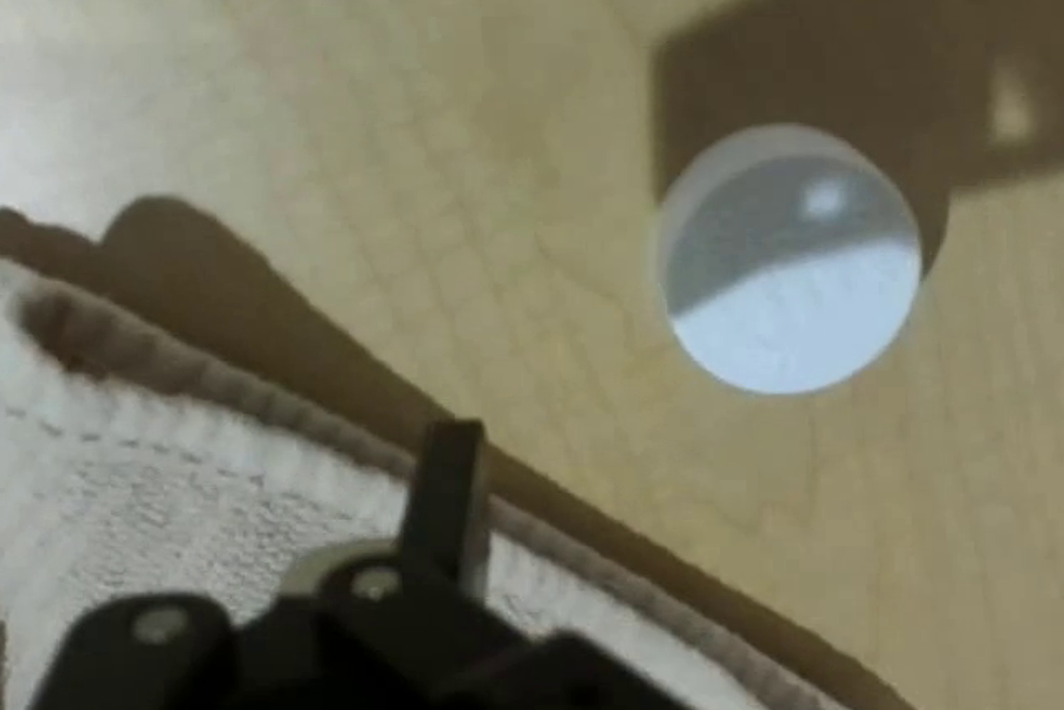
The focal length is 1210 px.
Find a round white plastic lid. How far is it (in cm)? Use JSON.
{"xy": [790, 265], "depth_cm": 20.1}
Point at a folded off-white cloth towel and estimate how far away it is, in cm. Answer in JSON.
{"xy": [139, 513], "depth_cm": 20.3}
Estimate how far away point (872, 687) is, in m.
0.259
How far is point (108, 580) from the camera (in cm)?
21.0
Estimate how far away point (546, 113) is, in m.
0.205
